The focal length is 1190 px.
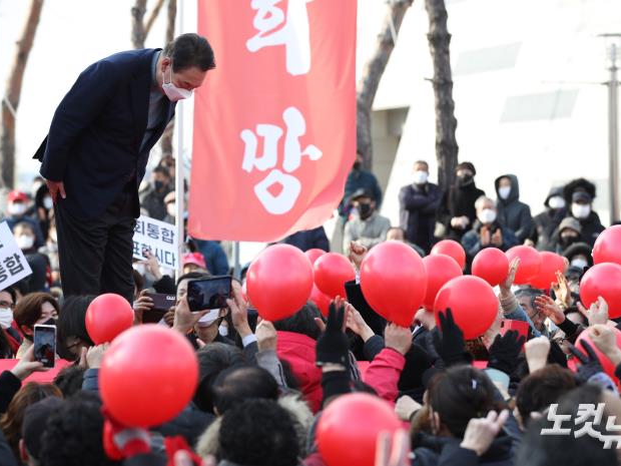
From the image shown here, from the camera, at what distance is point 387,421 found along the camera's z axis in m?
3.34

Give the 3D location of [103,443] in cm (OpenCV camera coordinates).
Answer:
(-60, 61, 347)

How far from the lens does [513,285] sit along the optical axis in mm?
7547

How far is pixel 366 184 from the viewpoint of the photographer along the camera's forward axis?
14.2 metres

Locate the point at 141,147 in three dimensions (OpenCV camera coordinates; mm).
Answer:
(-898, -453, 6332)

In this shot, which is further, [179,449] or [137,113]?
[137,113]

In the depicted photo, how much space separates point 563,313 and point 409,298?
1502 mm

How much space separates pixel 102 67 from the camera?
6.01m

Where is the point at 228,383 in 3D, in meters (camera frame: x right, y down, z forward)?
(-0.27, 0.51, 4.00)

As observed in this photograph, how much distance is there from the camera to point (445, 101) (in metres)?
15.9

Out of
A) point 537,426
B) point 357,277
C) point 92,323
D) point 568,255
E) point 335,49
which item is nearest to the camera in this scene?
point 537,426

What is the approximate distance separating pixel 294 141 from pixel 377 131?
21187mm

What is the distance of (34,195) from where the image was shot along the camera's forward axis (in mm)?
15939

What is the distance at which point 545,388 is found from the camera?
390 centimetres

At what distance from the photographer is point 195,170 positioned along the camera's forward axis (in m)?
8.01

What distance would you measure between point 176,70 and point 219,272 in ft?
20.7

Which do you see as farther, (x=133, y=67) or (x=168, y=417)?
(x=133, y=67)

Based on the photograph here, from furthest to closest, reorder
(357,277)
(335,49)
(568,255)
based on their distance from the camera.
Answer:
1. (568,255)
2. (335,49)
3. (357,277)

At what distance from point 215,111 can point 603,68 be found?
45.5 ft

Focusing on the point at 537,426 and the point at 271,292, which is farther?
the point at 271,292

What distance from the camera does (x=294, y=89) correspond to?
26.0 feet

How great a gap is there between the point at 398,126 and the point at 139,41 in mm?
8136

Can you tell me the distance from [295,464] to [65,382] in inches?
63.8
